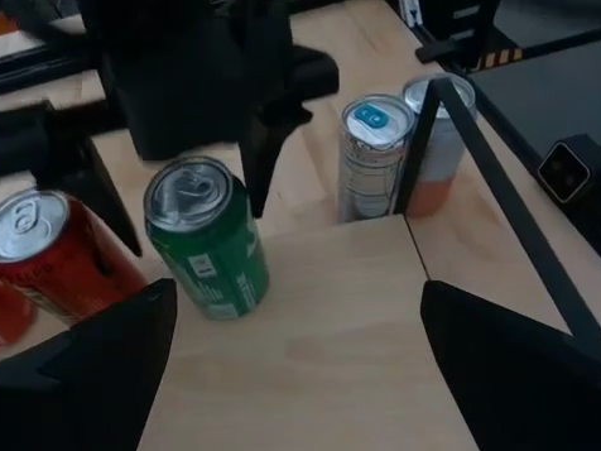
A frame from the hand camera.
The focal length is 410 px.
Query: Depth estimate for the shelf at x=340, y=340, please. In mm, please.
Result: 301 mm
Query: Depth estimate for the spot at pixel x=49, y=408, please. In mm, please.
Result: 51 mm
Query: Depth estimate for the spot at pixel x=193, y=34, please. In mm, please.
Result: 153 mm
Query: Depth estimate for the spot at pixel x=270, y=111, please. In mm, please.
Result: 230 mm
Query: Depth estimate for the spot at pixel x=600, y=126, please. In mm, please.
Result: 1554 mm
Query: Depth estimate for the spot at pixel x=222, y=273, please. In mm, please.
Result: 253 mm
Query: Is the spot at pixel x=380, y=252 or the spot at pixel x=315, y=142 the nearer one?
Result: the spot at pixel x=380, y=252
